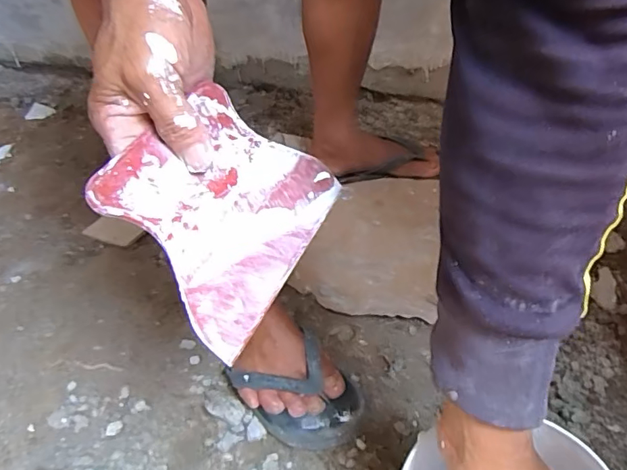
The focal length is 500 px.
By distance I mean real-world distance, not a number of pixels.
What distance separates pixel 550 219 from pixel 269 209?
18.3 centimetres

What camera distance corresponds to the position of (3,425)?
2.036 feet

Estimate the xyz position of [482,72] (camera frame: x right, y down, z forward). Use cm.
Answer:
(7.7, -7.5, 22.9)

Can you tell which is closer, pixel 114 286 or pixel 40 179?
pixel 114 286

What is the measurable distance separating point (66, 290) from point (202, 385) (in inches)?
12.68

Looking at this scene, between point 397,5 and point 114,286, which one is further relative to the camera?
point 397,5

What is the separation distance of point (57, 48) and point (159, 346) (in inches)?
42.48

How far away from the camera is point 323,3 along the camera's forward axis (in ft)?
2.240

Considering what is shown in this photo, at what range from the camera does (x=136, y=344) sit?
2.316 ft

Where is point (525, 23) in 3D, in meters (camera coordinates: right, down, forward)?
(0.087, -0.087, 0.205)

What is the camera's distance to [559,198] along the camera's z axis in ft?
0.748

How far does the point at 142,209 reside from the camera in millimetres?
295

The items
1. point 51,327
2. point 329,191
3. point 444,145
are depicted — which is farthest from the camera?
point 51,327

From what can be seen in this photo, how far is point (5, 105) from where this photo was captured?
137.8 centimetres

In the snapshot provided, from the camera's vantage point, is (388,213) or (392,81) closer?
(388,213)

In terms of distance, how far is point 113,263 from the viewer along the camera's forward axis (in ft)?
2.809

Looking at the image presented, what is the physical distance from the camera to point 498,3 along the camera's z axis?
0.209 m

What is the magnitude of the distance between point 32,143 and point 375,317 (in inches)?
38.23

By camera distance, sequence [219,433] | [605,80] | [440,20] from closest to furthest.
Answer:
[605,80] → [219,433] → [440,20]

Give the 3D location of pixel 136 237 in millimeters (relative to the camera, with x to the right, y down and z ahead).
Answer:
(-313, 4, 880)

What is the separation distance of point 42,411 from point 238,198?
48.2cm

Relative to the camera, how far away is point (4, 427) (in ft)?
2.031

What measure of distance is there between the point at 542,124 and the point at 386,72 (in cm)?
92.0
